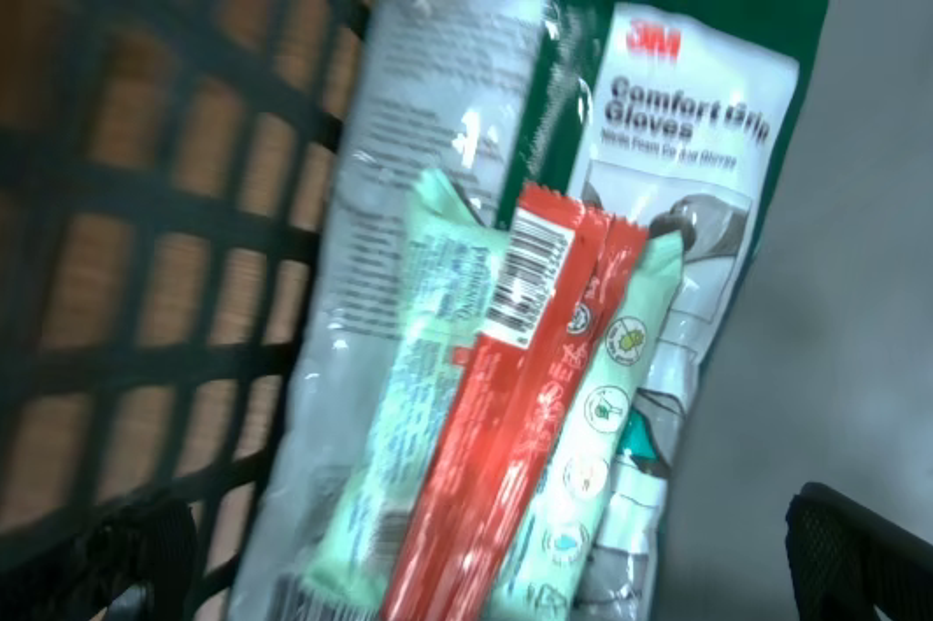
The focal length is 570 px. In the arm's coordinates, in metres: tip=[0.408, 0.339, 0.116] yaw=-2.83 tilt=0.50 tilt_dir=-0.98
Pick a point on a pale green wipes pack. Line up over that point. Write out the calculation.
Pale green wipes pack: at (453, 253)
Spot straight below the gripper: (519, 454)
Error right in the picture ≈ -0.018 m
Error up in the picture ≈ 0.052 m
Picture right, in the arm's axes = (cos(yaw), sin(yaw)) = (cos(-2.83), sin(-2.83)) = (-0.952, -0.307)
Picture up, in the arm's axes = (-sin(yaw), cos(yaw)) = (0.307, -0.952)
Move = error right × picture right + error up × picture up = -0.018 × (-0.952, -0.307) + 0.052 × (0.307, -0.952) = (0.033, -0.044) m
New position = tip + move = (0.408, 0.339) + (0.033, -0.044) = (0.441, 0.295) m
Distance to move = √(0.033² + (-0.044)²) = 0.055 m
Already lined up (within 0.02 m)? 0.055 ≥ 0.02, so no
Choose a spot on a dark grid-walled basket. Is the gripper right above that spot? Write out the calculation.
Dark grid-walled basket: at (134, 114)
Spot straight below the gripper: (519, 454)
Error right in the picture ≈ -0.070 m
Error up in the picture ≈ 0.073 m
Picture right, in the arm's axes = (cos(yaw), sin(yaw)) = (cos(-2.83), sin(-2.83)) = (-0.952, -0.307)
Picture up, in the arm's axes = (-sin(yaw), cos(yaw)) = (0.307, -0.952)
Move = error right × picture right + error up × picture up = -0.070 × (-0.952, -0.307) + 0.073 × (0.307, -0.952) = (0.089, -0.048) m
New position = tip + move = (0.408, 0.339) + (0.089, -0.048) = (0.497, 0.291) m
Distance to move = √(0.089² + (-0.048)²) = 0.101 m
Lined up (within 0.02 m)? 0.101 ≥ 0.02, so no
